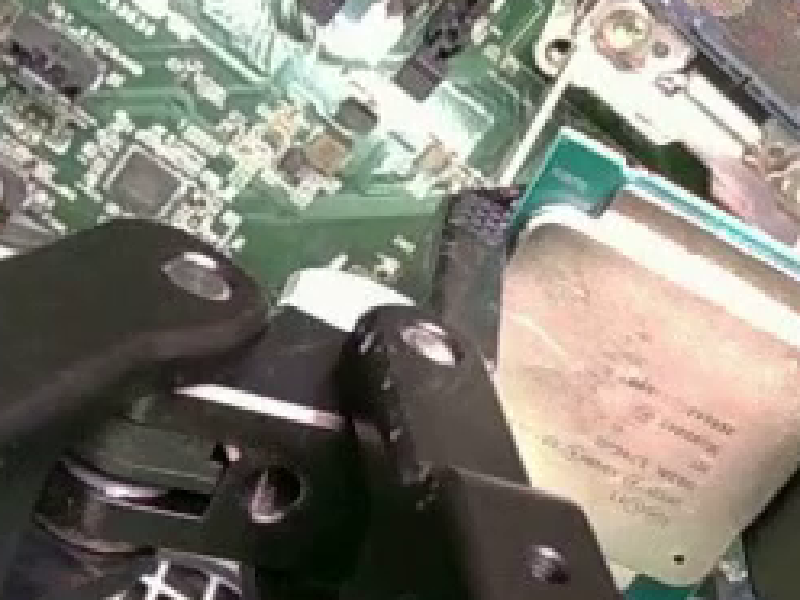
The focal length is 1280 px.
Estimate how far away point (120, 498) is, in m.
0.107
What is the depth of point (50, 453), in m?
0.092
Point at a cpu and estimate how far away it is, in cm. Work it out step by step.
Position in the image: (669, 388)
Edges: (505, 263), (789, 475)
Apparent size = sqrt((789 - 505)^2 + (475 - 263)^2) = 354 px
Physical size: about 4.3 cm
Depth = focal length * physical size / apparent size = 1280 * 4.3 / 354 = 15.5 cm
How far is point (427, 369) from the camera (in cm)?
11.4
